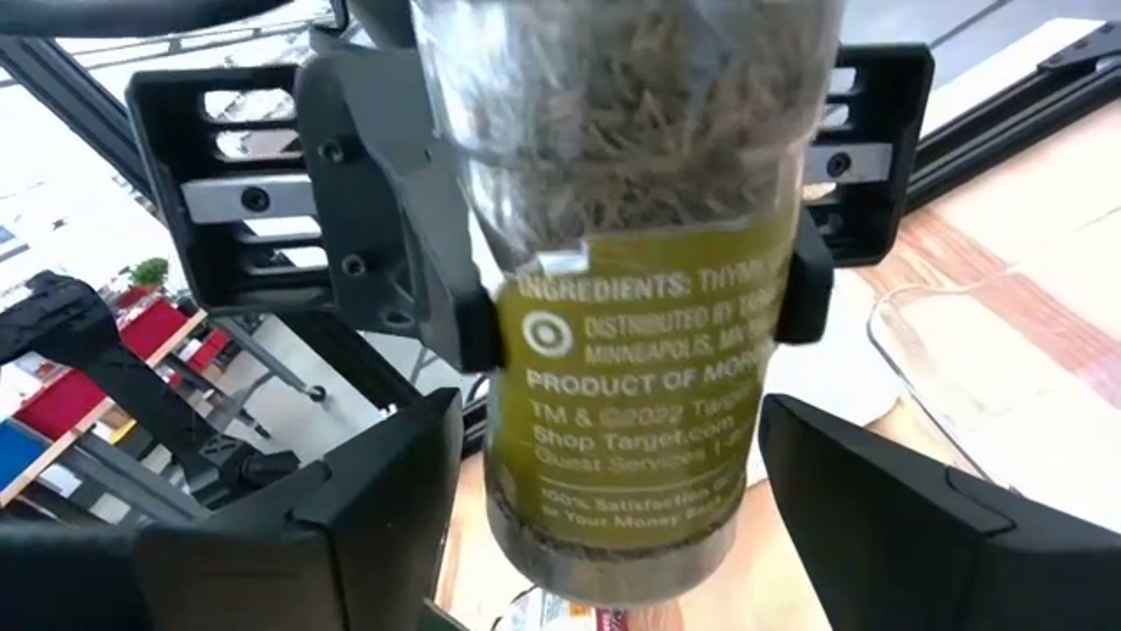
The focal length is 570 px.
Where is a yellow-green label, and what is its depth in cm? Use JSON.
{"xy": [636, 332], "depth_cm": 6.1}
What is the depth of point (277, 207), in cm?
13.0
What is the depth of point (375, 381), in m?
0.602
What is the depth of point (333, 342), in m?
0.576
